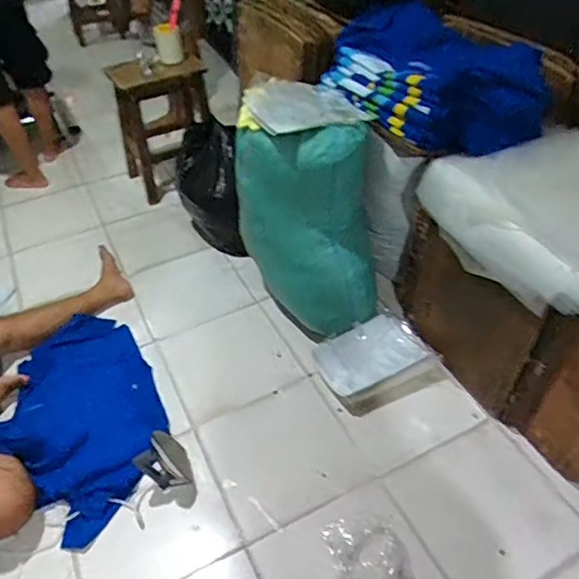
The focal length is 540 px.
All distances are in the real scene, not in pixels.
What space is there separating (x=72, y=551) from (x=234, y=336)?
2.603 feet

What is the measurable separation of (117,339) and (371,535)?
1.099 m

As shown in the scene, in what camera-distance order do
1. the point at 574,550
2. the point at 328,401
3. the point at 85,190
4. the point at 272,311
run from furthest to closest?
1. the point at 85,190
2. the point at 272,311
3. the point at 328,401
4. the point at 574,550

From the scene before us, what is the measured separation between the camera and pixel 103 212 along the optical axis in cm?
259.5

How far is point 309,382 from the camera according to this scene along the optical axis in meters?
1.761

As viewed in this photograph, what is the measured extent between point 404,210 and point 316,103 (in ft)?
1.446

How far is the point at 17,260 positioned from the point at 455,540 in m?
1.950

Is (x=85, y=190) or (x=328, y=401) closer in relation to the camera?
(x=328, y=401)

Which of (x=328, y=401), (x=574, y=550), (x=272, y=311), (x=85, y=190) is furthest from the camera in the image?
(x=85, y=190)

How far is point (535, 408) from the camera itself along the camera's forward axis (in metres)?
1.489

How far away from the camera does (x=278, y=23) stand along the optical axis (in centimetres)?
197.6

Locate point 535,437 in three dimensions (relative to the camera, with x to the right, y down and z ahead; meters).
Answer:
(0.697, 0.419, 1.529)

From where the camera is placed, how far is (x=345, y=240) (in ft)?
6.063

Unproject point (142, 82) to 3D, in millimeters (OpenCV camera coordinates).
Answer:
(-638, -900, 2354)

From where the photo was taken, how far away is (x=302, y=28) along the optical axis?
191.1cm

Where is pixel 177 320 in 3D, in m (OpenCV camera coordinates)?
(-0.441, 0.121, 2.120)

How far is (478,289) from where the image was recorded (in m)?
1.549

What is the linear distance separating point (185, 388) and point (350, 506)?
0.660m

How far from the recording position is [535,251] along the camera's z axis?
129.4 cm

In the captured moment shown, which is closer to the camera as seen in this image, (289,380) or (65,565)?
(65,565)

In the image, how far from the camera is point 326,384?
1.731 m

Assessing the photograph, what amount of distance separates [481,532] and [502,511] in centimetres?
8.7

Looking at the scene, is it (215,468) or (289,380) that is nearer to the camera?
(215,468)
